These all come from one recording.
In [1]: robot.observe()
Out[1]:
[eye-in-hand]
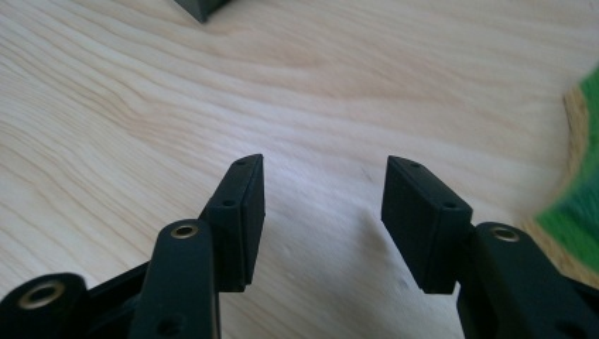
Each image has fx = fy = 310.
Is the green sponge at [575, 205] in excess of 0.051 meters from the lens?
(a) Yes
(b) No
a
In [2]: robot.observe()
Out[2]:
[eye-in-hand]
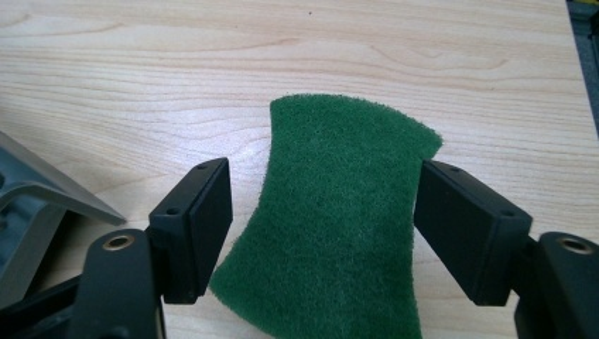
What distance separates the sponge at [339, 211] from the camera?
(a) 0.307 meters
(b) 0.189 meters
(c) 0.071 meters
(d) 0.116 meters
d
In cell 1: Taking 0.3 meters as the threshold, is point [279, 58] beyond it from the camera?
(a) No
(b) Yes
a
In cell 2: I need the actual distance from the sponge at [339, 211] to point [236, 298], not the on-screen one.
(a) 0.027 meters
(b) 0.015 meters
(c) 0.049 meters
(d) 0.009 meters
c
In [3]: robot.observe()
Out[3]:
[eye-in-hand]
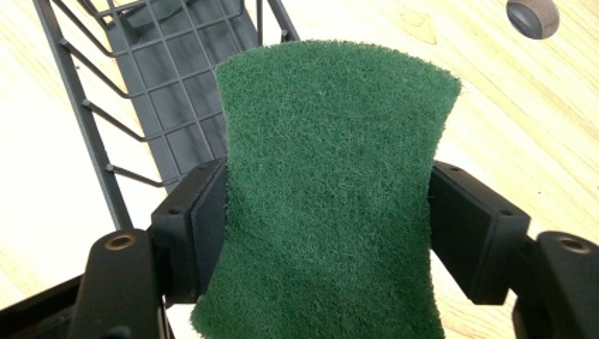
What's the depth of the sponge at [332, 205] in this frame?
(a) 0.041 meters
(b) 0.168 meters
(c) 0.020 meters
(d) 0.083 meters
d
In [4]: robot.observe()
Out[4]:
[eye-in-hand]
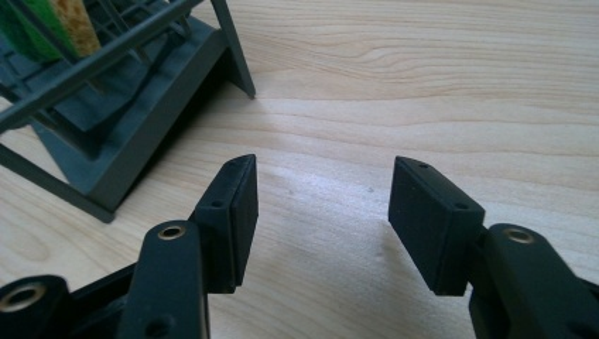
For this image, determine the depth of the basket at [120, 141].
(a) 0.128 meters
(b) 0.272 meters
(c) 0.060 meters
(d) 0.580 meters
a
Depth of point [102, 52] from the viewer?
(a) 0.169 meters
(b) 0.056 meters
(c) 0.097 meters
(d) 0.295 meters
c
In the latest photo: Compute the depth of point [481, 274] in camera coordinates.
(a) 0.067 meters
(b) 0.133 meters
a
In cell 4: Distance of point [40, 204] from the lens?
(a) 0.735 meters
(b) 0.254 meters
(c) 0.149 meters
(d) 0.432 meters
c
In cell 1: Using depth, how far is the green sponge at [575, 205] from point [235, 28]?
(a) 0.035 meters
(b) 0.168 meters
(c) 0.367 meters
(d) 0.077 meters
b
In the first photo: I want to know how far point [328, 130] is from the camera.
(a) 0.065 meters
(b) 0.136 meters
b
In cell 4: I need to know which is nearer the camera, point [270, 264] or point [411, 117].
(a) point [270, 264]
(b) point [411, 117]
a
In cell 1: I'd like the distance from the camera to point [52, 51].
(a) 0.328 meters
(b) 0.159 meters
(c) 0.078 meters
b
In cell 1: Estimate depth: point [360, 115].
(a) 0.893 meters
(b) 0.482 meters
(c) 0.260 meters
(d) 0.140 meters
d
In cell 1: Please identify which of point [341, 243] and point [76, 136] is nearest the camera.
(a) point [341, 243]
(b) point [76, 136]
a
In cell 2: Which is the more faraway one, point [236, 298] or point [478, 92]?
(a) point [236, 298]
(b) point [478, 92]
b
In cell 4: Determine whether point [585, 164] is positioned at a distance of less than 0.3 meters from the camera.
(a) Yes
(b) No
a
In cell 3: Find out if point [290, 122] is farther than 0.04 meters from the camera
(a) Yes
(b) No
a
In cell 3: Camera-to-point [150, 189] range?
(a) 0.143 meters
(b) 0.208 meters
b
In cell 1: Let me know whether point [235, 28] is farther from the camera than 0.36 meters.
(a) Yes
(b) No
b
